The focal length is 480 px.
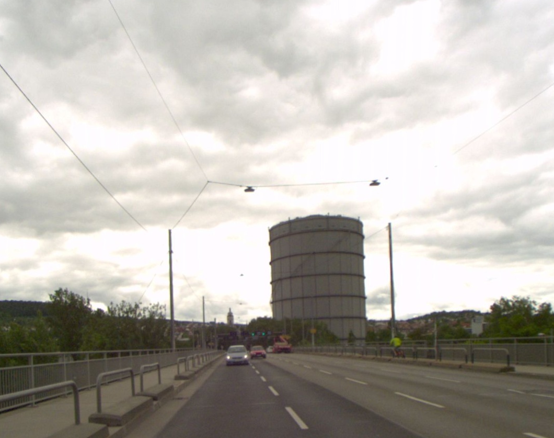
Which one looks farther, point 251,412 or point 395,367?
point 395,367

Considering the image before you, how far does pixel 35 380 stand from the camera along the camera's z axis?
35.4ft

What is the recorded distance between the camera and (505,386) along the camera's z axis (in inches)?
609

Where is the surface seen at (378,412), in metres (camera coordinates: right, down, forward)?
(2.33, 4.33, 10.46)

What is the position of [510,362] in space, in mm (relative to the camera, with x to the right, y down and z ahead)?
(11594, 7082, 23912)

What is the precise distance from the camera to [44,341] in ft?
126

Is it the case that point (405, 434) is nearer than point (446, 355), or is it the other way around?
point (405, 434)

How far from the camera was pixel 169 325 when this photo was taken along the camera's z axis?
4053cm

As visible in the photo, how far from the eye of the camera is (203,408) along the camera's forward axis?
37.8ft

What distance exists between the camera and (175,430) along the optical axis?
8.56 metres

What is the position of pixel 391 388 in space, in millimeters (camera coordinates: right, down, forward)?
(3720, 5459, 15205)

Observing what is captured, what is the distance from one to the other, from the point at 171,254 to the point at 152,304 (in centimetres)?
506

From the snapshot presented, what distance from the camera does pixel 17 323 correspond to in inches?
1547

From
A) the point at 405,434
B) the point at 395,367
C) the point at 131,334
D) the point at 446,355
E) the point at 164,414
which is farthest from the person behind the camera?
the point at 131,334

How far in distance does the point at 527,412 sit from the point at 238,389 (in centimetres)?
962

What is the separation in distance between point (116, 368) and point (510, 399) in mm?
14227

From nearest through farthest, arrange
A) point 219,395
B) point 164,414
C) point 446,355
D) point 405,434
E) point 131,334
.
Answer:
point 405,434 < point 164,414 < point 219,395 < point 446,355 < point 131,334

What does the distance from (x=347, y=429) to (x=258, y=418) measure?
239 cm

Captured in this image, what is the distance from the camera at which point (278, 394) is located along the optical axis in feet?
47.5

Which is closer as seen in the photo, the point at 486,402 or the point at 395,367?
the point at 486,402

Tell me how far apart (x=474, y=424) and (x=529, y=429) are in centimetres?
88

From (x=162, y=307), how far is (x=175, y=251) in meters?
5.47

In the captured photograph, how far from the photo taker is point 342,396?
13.3 m
